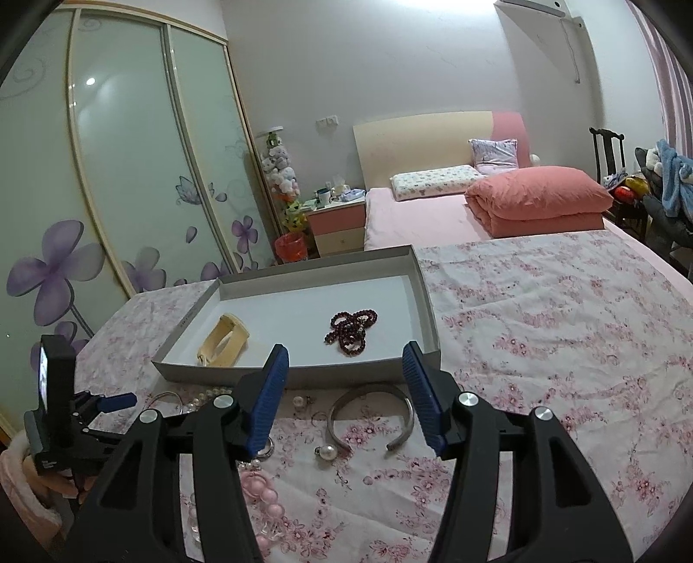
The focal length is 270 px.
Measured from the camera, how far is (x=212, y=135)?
1497 millimetres

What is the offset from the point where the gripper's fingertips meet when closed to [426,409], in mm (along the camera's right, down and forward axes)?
(26, 7, -49)

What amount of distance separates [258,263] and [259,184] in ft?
2.386

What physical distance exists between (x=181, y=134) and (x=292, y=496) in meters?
1.769

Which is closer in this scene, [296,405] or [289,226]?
[296,405]

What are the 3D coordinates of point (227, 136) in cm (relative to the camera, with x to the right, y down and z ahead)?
(-90.9, -110.7, 168.3)

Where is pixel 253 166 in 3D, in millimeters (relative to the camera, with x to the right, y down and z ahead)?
(-799, -985, 2057)

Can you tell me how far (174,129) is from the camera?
115.0cm

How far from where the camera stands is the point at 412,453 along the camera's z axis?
157 millimetres

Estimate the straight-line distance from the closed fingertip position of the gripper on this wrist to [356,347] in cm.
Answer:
13.7

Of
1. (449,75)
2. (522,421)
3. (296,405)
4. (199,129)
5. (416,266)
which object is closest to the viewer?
(522,421)

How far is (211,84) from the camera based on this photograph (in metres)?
1.417

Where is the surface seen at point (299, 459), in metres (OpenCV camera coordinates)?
(-0.036, 0.136, 0.170)

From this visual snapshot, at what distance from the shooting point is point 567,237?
1.132 feet

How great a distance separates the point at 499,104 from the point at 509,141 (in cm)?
35.7

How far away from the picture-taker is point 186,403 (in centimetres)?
23.4

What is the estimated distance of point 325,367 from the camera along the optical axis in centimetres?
20.7

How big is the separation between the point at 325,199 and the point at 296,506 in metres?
2.033

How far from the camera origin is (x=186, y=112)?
3.930 ft

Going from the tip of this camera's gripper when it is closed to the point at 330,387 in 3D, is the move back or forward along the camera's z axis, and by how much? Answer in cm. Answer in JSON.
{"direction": "forward", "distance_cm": 9.4}

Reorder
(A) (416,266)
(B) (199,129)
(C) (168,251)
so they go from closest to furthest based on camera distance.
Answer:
1. (A) (416,266)
2. (C) (168,251)
3. (B) (199,129)

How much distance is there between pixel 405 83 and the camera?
1667mm

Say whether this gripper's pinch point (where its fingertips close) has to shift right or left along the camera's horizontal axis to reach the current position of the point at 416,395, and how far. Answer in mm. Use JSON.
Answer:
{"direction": "right", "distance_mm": 26}

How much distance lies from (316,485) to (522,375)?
0.609 ft

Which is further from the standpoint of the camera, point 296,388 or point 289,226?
point 289,226

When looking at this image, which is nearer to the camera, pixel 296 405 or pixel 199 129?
pixel 296 405

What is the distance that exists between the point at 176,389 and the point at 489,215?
126.8cm
